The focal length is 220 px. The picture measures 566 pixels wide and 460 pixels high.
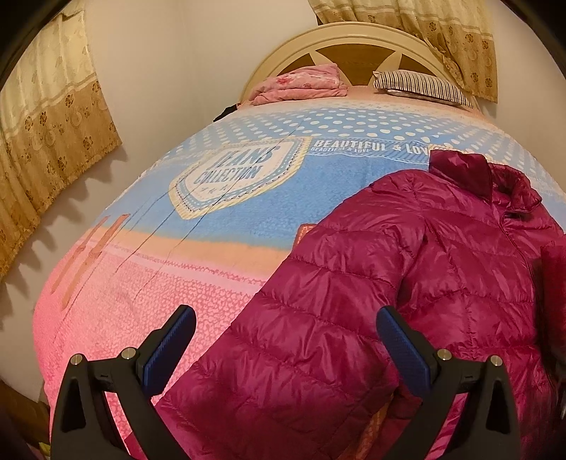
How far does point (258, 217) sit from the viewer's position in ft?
1.011

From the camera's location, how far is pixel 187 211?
1.190 feet

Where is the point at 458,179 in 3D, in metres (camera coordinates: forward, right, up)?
(0.238, 0.259, 0.096)

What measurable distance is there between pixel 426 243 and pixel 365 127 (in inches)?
19.08

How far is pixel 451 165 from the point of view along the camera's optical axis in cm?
24.0

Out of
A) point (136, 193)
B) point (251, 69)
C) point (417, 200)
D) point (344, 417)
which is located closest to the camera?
point (344, 417)

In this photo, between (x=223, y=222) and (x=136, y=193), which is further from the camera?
(x=136, y=193)

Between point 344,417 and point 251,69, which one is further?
point 251,69

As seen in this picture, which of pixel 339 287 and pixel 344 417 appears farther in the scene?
pixel 339 287

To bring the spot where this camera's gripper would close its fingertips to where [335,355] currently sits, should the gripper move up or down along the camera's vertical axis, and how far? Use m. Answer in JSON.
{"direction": "down", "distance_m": 0.048}

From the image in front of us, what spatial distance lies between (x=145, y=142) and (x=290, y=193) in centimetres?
156.9

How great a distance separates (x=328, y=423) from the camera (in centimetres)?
11.2

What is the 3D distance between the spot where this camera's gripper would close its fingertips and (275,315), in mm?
57

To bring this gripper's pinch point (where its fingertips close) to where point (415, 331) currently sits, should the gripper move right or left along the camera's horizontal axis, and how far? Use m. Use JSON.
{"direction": "right", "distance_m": 0.056}

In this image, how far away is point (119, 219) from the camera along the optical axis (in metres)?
0.411

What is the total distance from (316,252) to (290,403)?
0.449 feet

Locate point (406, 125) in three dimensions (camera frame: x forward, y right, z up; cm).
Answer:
(51.2, 36.6, 35.5)

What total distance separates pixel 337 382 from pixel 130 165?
5.539 ft

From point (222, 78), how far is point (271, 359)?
2.032 meters

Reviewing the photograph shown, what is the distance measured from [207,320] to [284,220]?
0.160m

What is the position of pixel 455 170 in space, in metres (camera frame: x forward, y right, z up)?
(0.237, 0.253, 0.108)

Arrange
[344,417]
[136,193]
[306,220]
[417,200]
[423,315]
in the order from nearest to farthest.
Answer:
1. [344,417]
2. [423,315]
3. [417,200]
4. [306,220]
5. [136,193]

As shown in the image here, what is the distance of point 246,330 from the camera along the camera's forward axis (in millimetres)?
177

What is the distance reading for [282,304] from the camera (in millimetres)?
187

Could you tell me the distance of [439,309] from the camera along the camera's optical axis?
13.2 cm

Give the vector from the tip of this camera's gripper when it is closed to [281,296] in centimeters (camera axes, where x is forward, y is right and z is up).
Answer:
(6.1, -0.3, -1.3)

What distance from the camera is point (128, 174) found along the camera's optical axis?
1.194 meters
